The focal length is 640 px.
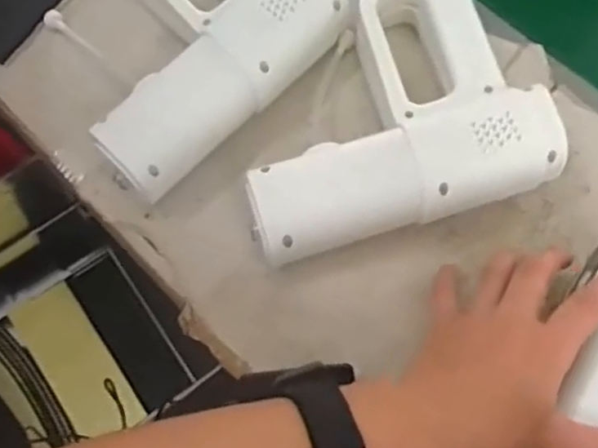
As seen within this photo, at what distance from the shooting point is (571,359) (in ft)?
1.177

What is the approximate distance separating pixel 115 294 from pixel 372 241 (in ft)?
2.791

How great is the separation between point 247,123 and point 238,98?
0.095 ft

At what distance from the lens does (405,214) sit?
418 mm

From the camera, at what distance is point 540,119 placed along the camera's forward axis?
16.41 inches

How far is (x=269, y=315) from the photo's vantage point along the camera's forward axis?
44.1 cm

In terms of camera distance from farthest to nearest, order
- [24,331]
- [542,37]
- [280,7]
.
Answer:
[24,331] → [542,37] → [280,7]

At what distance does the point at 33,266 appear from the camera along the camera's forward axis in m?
1.158

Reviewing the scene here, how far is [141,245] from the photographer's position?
0.453 meters

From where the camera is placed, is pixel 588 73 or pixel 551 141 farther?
pixel 588 73

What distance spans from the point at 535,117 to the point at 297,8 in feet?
0.596

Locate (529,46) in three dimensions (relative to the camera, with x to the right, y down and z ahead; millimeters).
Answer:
(186, -144, 510)

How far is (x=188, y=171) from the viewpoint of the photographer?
450 millimetres

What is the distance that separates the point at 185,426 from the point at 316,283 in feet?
0.490

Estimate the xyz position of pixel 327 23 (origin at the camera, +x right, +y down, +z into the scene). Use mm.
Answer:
(21, -149, 465)

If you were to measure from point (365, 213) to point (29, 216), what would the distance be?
0.737 metres

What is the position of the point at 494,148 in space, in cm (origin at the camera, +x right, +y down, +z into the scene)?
(12.6, -4.9, 41.2)

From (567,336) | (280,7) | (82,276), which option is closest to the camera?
(567,336)

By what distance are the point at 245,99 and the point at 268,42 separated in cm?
4.4

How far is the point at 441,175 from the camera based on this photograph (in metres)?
0.404

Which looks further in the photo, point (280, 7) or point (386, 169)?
point (280, 7)

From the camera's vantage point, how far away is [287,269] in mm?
445

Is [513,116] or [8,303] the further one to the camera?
[8,303]
